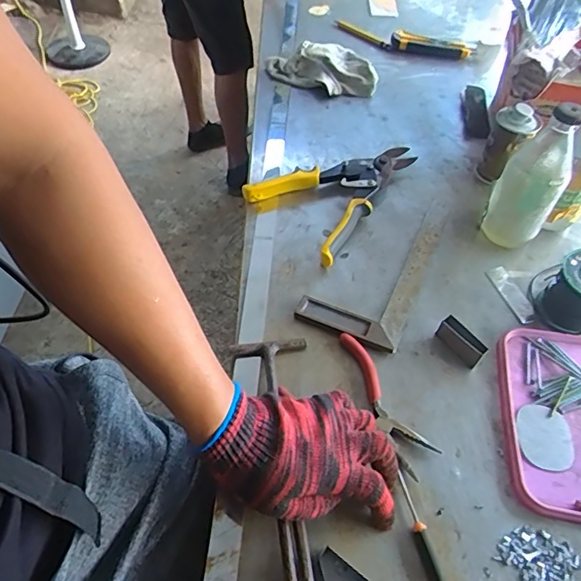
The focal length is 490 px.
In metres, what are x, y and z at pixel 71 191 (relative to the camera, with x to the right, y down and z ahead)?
(-0.131, -0.059, 0.295)

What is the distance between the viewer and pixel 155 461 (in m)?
0.436

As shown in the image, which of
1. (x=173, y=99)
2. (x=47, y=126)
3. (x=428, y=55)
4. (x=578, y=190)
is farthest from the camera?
(x=173, y=99)

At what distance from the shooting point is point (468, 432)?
469mm

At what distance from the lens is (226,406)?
384mm

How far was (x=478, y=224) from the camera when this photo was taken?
2.080 ft

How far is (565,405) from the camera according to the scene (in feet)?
1.582

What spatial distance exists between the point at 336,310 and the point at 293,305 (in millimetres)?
48

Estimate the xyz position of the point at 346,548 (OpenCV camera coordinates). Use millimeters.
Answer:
(45, 209, 401)

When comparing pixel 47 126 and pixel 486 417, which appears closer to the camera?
pixel 47 126

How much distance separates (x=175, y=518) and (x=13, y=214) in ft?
0.935

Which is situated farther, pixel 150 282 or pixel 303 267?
pixel 303 267

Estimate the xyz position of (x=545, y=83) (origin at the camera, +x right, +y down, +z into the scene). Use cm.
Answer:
(27.5, -22.4, 53.5)

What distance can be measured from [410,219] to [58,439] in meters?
0.468

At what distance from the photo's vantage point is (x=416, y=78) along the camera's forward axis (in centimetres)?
85.2

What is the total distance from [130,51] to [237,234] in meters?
1.263

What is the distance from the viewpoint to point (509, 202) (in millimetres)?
575

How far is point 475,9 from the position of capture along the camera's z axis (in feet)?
3.352

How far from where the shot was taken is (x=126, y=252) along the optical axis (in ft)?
1.049

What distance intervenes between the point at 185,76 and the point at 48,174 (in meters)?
1.592

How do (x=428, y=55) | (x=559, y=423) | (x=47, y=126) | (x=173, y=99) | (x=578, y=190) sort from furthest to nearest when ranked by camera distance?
1. (x=173, y=99)
2. (x=428, y=55)
3. (x=578, y=190)
4. (x=559, y=423)
5. (x=47, y=126)

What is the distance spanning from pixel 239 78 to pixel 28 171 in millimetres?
1363

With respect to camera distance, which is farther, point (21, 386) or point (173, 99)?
point (173, 99)
